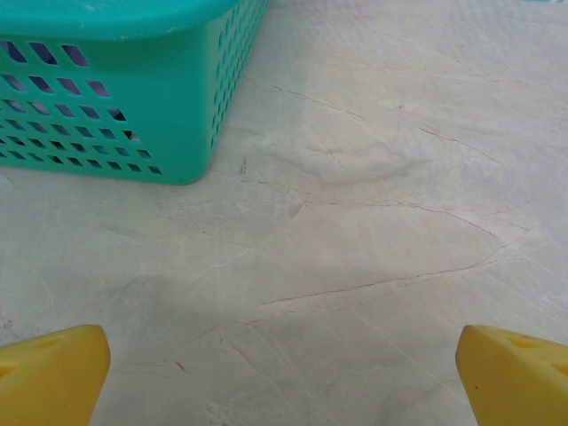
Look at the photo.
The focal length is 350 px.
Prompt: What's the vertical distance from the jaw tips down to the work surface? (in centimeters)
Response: 4.6cm

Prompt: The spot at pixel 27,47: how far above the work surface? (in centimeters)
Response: 8.9cm

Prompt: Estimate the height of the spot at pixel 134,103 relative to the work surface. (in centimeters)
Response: 6.6cm

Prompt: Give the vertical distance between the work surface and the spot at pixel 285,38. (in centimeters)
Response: 0.0cm

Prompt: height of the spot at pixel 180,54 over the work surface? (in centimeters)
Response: 8.7cm

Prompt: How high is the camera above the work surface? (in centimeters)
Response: 14.2cm

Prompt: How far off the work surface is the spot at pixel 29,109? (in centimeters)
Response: 5.8cm

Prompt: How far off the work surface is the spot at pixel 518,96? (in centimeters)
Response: 0.0cm

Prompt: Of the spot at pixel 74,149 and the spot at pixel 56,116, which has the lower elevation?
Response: The spot at pixel 74,149

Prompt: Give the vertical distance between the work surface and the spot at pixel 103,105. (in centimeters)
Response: 6.4cm

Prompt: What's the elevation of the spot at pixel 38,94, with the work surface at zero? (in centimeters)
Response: 6.8cm

